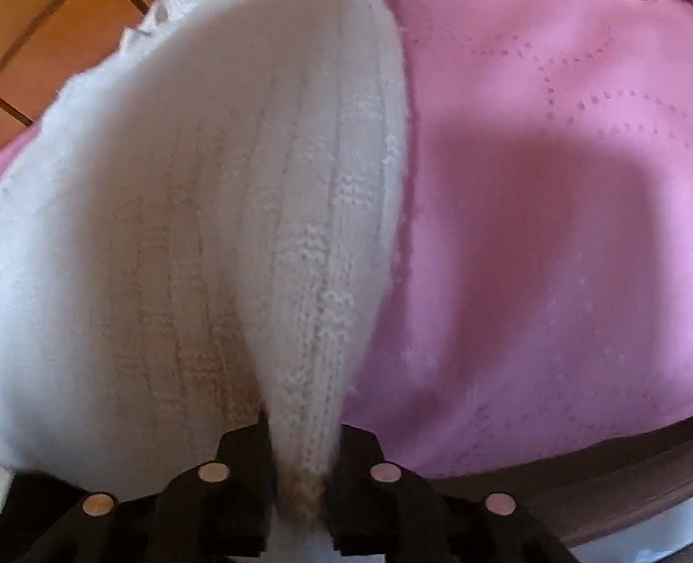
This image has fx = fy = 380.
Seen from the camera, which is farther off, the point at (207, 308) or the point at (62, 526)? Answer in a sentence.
The point at (207, 308) is farther.

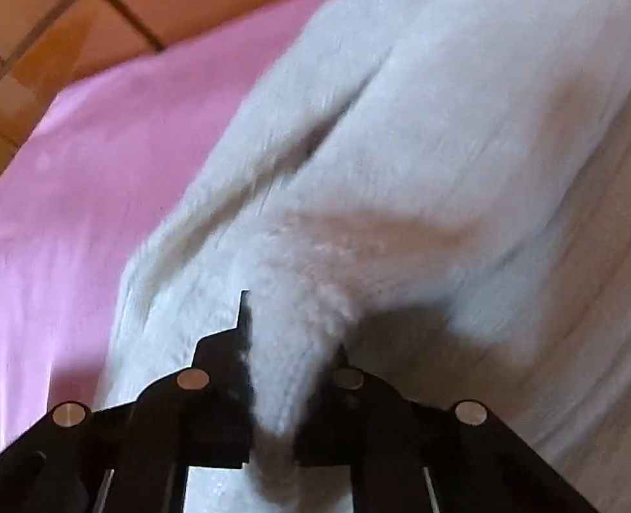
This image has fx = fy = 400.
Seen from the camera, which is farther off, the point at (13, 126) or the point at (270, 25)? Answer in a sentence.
The point at (13, 126) is farther.

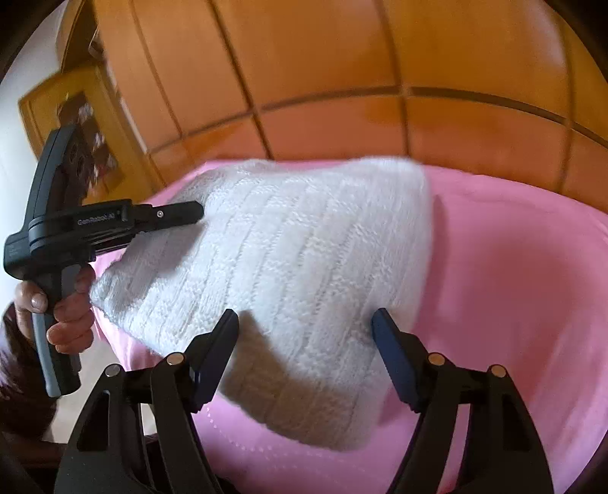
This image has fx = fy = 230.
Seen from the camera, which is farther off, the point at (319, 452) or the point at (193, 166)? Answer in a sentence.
The point at (193, 166) is farther.

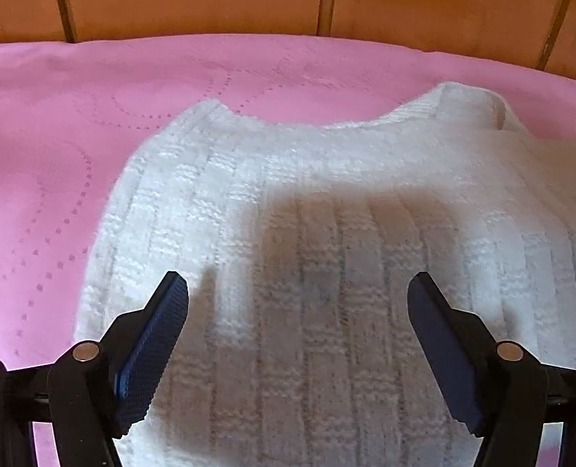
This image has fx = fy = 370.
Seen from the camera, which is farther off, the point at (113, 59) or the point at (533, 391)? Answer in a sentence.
The point at (113, 59) is farther.

